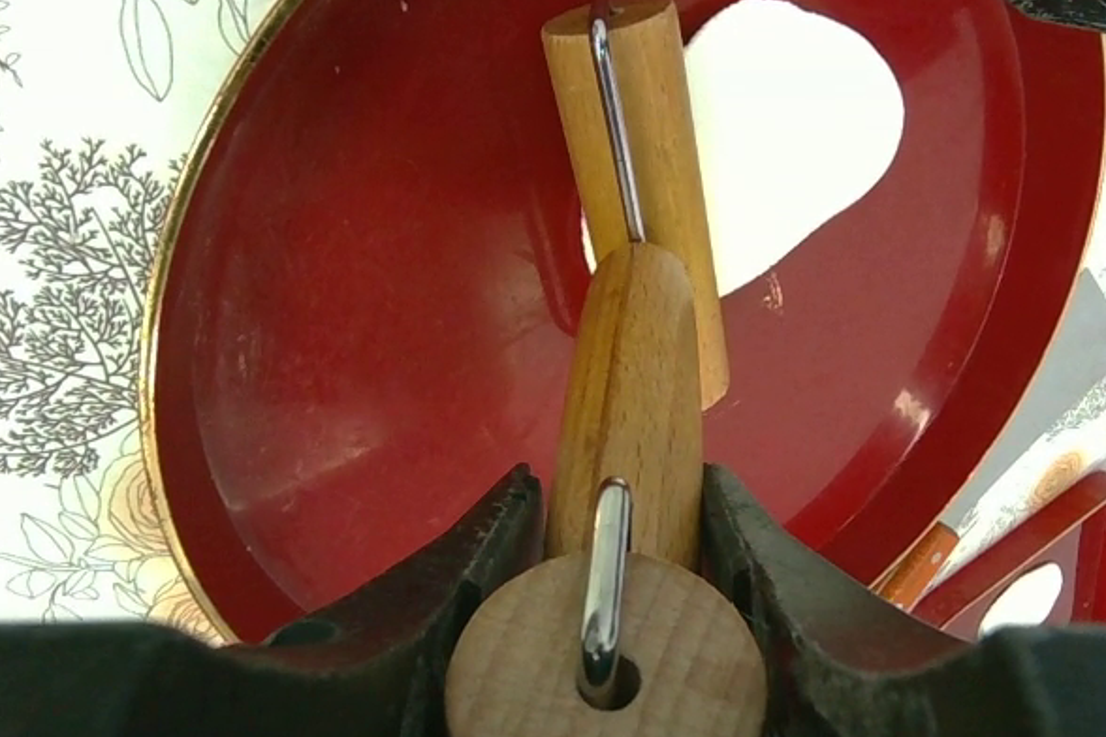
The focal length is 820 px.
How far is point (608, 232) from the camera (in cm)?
17.5
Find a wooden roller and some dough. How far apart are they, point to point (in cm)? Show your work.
Wooden roller: at (646, 31), depth ~ 15.7 cm
Dough: at (789, 78), depth ~ 22.0 cm
Difference in the image plane ~ 4.3 cm
Depth difference = 22.0 - 15.7 = 6.3 cm
Distance = sqrt(difference in the image plane**2 + depth difference**2) = sqrt(4.3**2 + 6.3**2) = 7.6 cm
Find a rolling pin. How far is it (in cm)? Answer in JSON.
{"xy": [606, 662], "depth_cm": 8.4}
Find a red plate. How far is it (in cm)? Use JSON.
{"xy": [373, 277], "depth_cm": 19.8}
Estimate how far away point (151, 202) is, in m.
0.170
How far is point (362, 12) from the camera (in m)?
0.166
